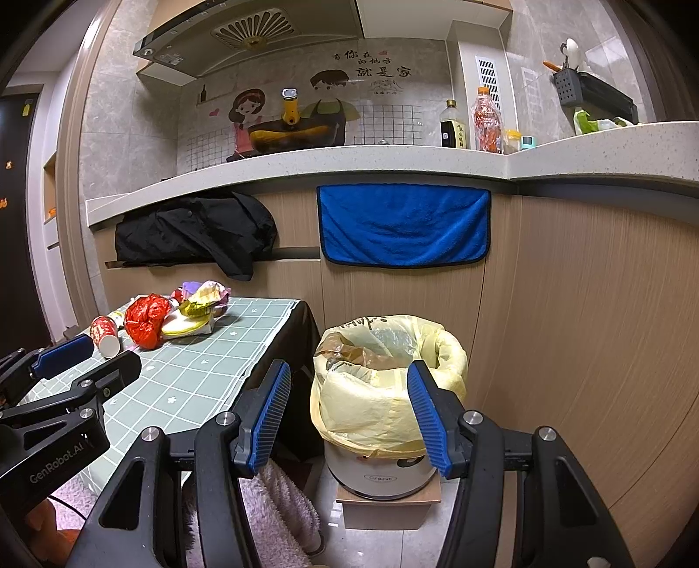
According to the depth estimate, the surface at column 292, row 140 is 70 centimeters from the camera.
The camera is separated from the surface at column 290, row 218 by 56 centimeters.
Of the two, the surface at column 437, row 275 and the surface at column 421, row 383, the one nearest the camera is the surface at column 421, row 383.
